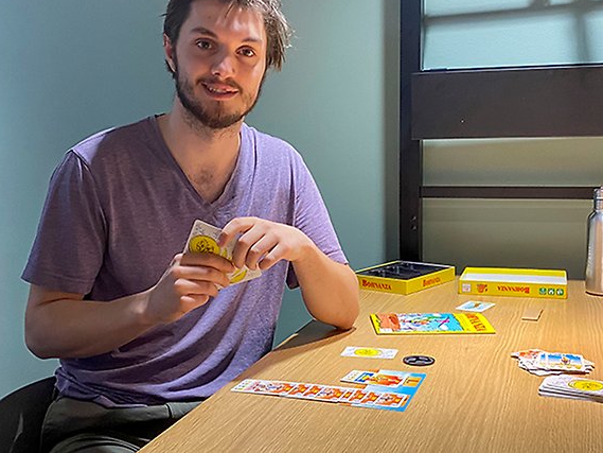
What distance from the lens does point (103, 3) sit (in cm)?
232

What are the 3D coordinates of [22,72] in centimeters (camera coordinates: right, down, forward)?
(-87, -48, 243)

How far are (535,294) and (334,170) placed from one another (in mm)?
706

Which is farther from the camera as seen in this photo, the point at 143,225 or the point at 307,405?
the point at 143,225

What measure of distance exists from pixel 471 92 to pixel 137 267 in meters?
0.96

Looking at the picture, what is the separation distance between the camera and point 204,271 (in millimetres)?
1233

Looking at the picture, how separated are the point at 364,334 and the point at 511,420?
1.52 ft

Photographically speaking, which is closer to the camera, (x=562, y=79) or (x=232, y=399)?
(x=232, y=399)

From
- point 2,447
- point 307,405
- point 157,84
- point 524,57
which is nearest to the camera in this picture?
point 307,405

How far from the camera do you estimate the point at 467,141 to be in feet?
6.58

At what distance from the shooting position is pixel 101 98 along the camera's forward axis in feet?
7.73

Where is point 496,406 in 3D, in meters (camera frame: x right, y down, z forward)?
(0.27, 0.25, 1.04)

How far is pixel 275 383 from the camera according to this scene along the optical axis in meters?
1.16

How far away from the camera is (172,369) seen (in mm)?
1451

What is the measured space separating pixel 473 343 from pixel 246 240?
17.3 inches

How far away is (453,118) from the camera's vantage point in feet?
6.29

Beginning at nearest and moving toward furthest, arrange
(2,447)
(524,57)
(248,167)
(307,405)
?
(307,405), (2,447), (248,167), (524,57)

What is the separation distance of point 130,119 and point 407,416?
1.59m

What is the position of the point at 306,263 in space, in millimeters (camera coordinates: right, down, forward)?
(10, 69, 1411)

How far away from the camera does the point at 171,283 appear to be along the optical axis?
1.24 metres

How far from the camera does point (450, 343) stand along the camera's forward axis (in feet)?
4.39

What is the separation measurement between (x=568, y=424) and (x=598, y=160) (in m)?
1.10
